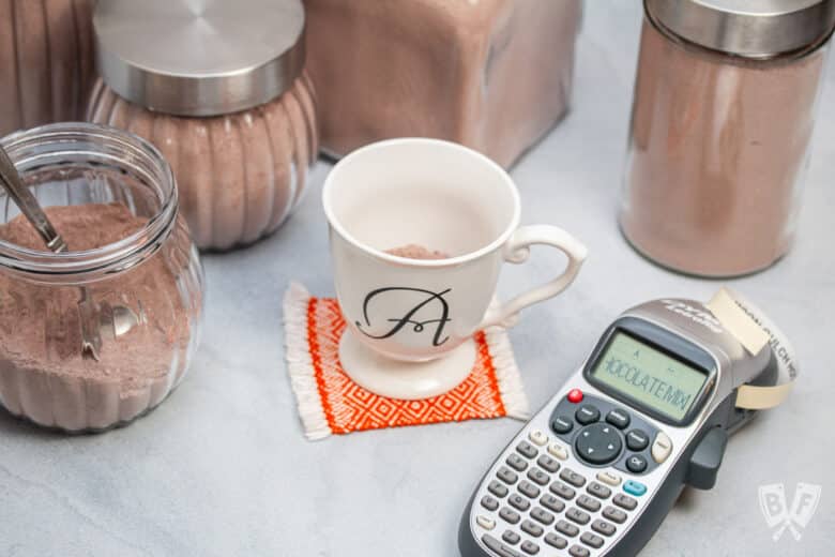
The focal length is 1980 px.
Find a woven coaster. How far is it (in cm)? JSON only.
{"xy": [374, 409], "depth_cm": 95.6}
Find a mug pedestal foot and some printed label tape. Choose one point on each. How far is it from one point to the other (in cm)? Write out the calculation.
Mug pedestal foot: at (405, 372), depth ≈ 96.7 cm
Printed label tape: at (754, 343), depth ≈ 93.0 cm
Difference across the image ≈ 16.5 cm
Depth difference = 96.7 - 93.0 = 3.7 cm
Distance = √(difference across the image² + depth difference²) = √(16.5² + 3.7²) = 16.9 cm
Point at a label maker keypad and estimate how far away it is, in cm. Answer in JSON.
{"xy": [563, 491], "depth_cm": 88.7}
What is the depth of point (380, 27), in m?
1.008
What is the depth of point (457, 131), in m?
1.019
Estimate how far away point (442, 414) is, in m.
0.955
